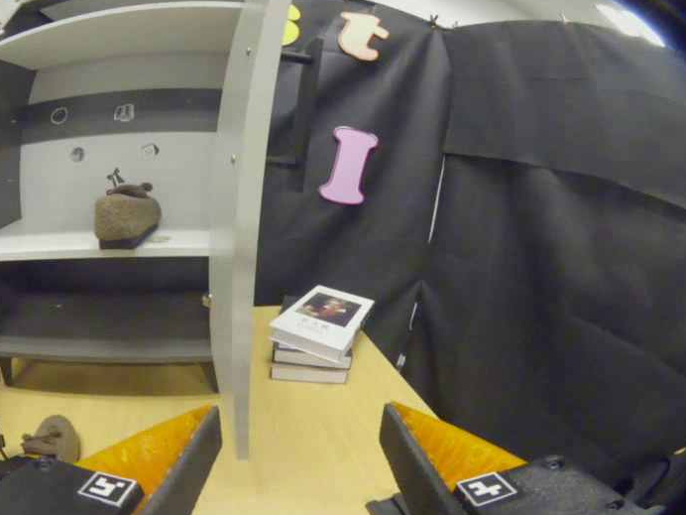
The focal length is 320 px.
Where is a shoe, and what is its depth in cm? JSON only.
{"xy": [125, 211], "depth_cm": 37.5}
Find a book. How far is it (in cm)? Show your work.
Location: (315, 325)
Edges: (288, 307), (356, 333)
Size in the image = sqrt((356 - 288)**2 + (333 - 307)**2) = 73 px
True size ~ 17.8 cm
Depth = focal length * true size / size in the image = 320 * 17.8 / 73 = 78.0 cm
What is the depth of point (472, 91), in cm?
81.3
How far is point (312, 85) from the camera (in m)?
0.202
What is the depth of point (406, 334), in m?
1.328
